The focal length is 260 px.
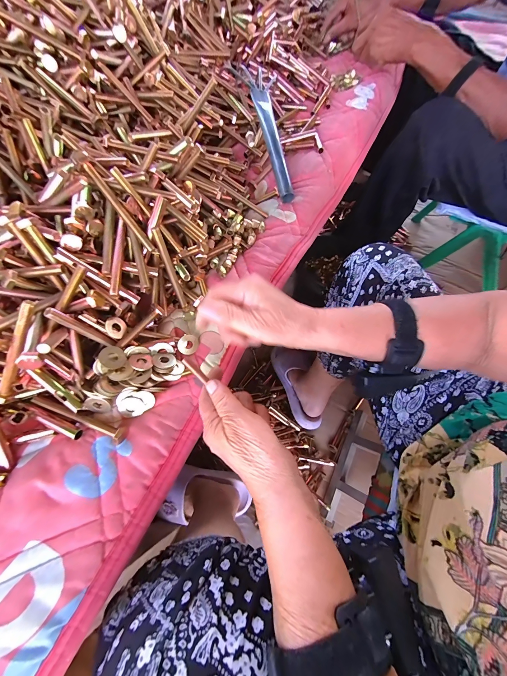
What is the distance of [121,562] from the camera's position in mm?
236

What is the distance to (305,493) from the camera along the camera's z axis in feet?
0.691

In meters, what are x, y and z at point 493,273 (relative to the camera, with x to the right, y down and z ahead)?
(0.754, -0.203, 0.812)

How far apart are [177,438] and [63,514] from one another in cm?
11.2

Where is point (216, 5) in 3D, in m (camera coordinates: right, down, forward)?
(-0.074, -0.667, 0.517)

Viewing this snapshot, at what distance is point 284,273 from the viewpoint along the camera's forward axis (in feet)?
1.219

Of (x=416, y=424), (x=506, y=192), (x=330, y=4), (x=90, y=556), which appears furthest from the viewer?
(x=330, y=4)

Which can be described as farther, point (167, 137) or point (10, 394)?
point (167, 137)

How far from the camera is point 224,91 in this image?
1.612 feet

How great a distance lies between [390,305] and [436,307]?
4.4cm

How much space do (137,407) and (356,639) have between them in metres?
0.254

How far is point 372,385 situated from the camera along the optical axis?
0.952 feet

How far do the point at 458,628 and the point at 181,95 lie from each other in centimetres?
67.7

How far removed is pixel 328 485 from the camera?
0.649 m

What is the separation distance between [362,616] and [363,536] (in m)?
0.158

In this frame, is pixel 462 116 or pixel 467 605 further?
pixel 462 116

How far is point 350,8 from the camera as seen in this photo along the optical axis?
594mm

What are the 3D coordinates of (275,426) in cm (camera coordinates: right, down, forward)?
(5.6, 22.7, 66.5)

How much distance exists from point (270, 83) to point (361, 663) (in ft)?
2.737

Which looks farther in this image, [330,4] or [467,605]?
[330,4]

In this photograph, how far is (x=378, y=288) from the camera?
0.397 m

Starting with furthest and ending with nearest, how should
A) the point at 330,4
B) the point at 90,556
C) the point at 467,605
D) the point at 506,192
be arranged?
the point at 330,4 > the point at 506,192 > the point at 90,556 > the point at 467,605

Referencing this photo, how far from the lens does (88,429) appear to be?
26.4 cm
